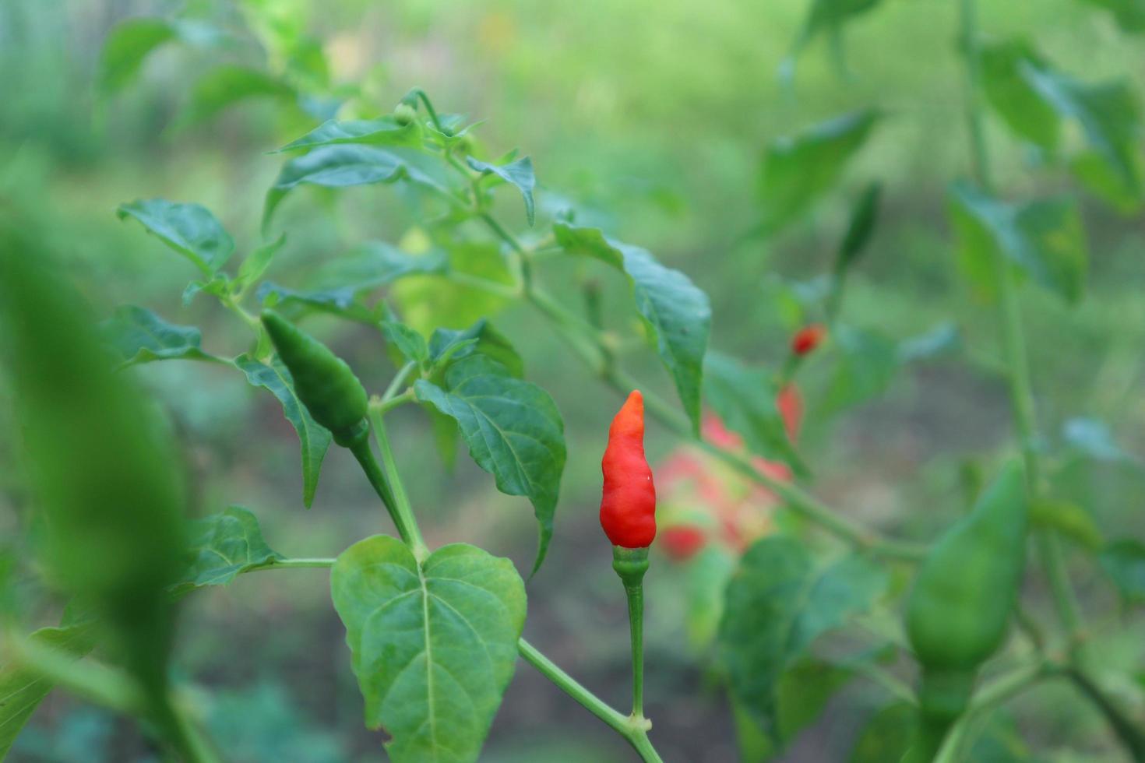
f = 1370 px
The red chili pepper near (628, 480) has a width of 0.9 centimeters.
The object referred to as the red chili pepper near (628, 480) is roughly 2.9 centimeters long.
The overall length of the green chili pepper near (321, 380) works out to 2.7 centimeters.
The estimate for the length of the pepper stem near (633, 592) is 3.2 centimeters.
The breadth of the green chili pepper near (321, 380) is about 1.0 centimeters.
